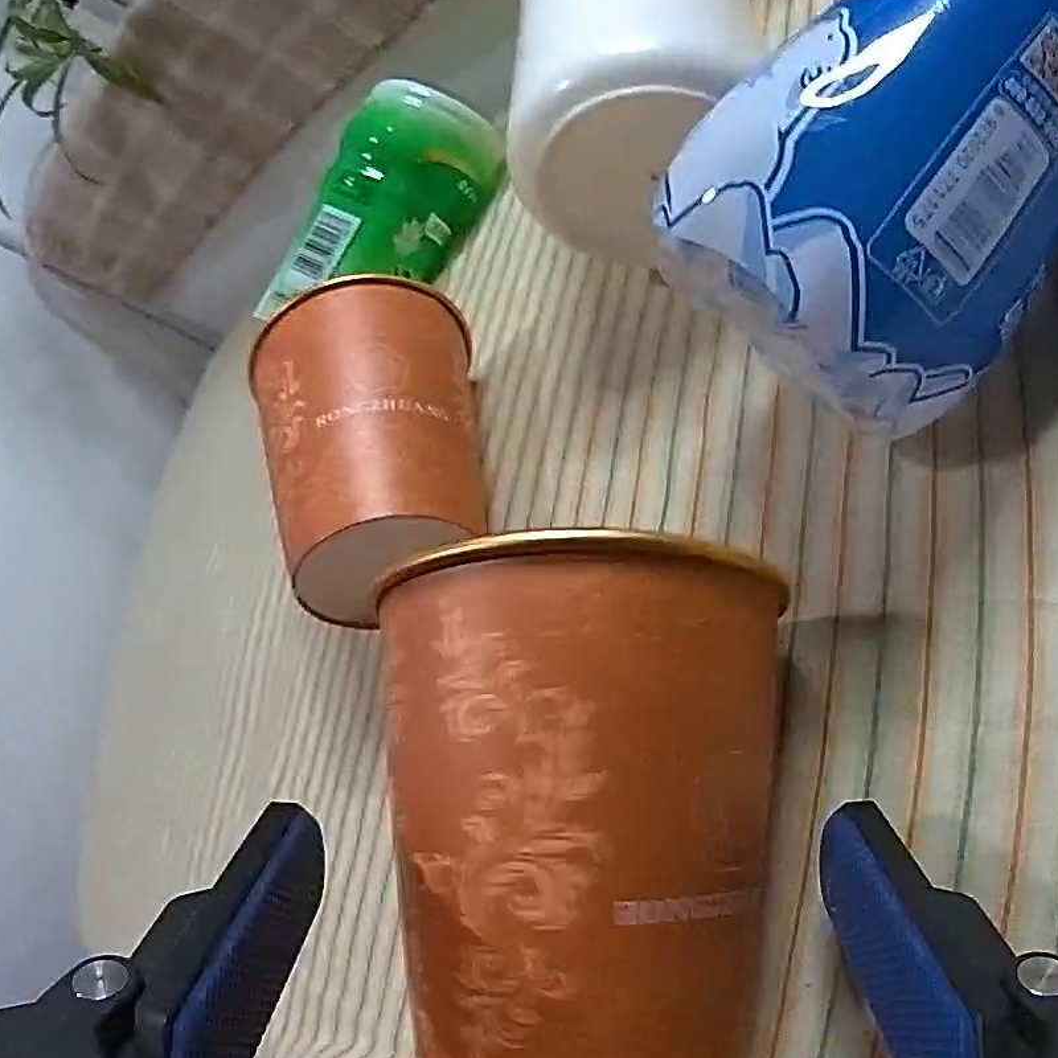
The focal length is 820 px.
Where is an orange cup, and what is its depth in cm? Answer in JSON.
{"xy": [575, 688], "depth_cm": 10.6}
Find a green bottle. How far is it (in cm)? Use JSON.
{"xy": [414, 175], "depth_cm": 28.2}
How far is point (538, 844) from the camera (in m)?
0.104
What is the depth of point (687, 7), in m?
0.157
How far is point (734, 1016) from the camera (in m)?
0.112
